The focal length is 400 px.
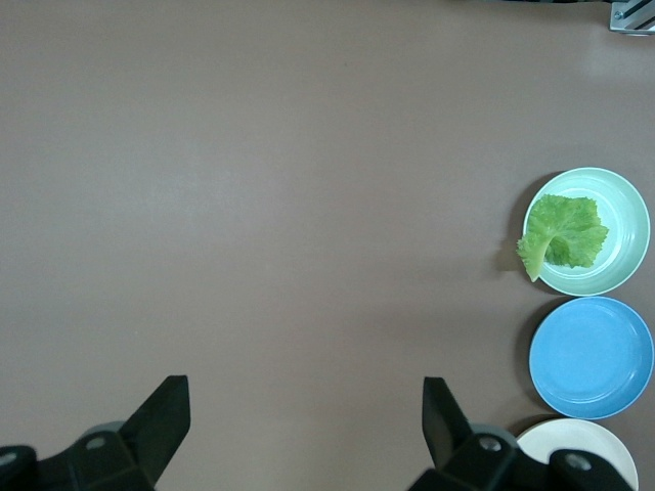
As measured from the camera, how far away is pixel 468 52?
612 millimetres

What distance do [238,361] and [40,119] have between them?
482 mm

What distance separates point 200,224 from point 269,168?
0.139 m

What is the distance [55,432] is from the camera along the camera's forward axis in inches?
24.83

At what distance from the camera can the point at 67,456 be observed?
0.335 feet

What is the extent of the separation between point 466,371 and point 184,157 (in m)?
0.561

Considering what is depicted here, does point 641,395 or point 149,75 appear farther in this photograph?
point 641,395

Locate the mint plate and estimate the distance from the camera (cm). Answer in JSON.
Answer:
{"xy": [628, 204], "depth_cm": 61.3}

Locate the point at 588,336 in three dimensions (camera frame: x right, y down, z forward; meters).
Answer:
(0.417, 0.139, 0.635)

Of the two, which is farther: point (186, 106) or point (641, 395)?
point (641, 395)

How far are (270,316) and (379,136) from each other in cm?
32.9

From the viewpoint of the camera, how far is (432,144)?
619mm

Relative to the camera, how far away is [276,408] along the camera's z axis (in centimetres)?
63.6

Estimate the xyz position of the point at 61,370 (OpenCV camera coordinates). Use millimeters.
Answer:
(-427, 192, 625)

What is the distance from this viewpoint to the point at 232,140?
2.001ft

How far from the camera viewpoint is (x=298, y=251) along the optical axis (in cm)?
62.2

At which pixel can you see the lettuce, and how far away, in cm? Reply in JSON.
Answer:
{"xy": [566, 234], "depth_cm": 60.6}

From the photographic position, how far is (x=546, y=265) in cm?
62.4
